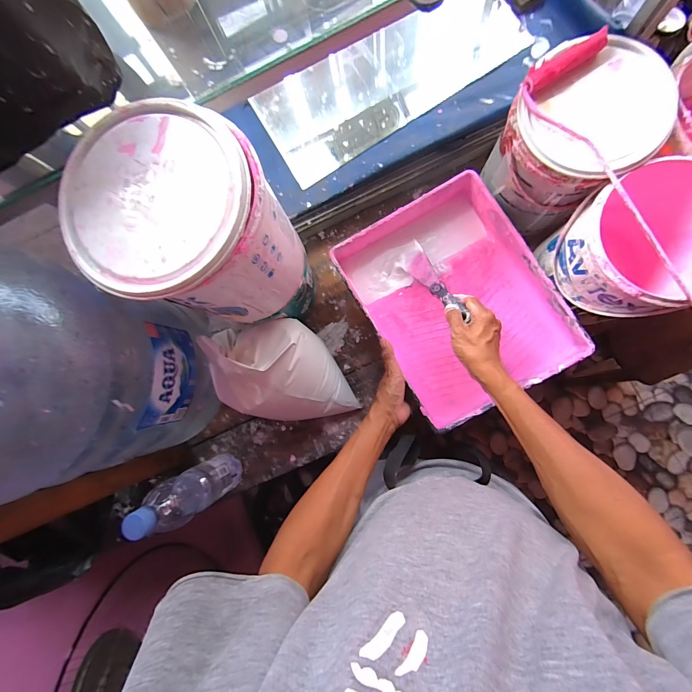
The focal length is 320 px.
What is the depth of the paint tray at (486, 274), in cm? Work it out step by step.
Endpoints: (416, 198), (528, 387)
True size ≈ 37.4 cm
Size in pixels = √((528 − 416)² + (387 − 198)²) = 220 px
Depth = focal length × true size ÷ size in pixels = 320 × 37.4 ÷ 220 = 54.4 cm
